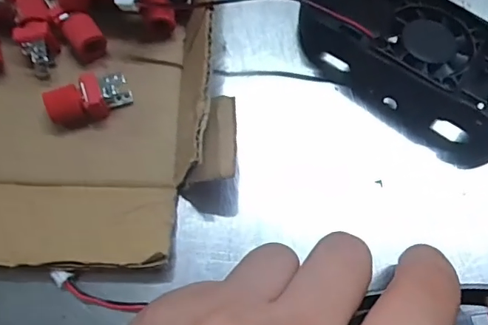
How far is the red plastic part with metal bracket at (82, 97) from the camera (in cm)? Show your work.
Opposite edges: (47, 115), (126, 80)
True size ≈ 3.6 cm
Size in the image = √((126 - 47)² + (115 - 80)²) = 86 px
Focal length ≈ 490 px
Depth = focal length × true size / size in the image = 490 × 3.6 / 86 = 20.5 cm
